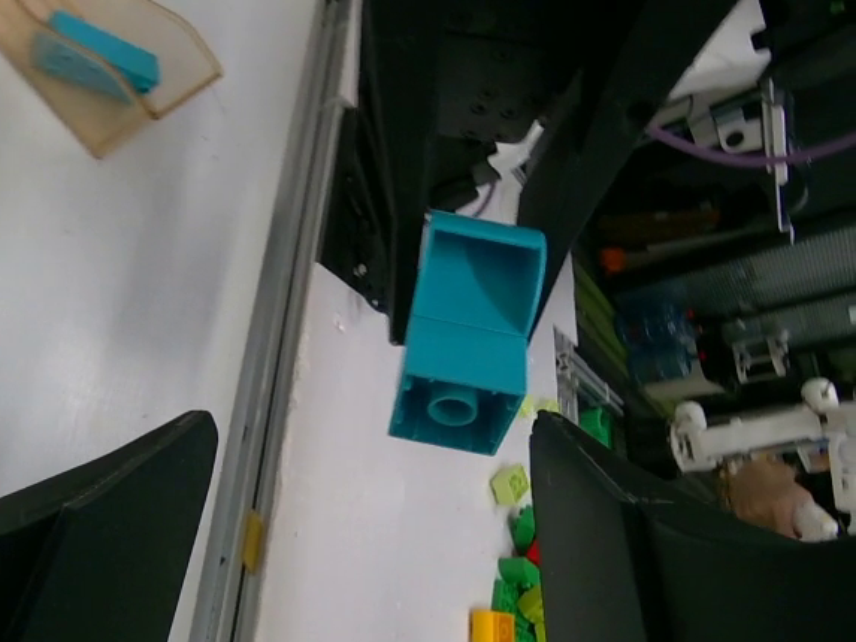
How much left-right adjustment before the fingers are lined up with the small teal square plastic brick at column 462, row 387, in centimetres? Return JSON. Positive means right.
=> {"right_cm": 2.8}
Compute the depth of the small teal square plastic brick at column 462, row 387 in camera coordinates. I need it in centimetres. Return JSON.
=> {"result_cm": 15.5}
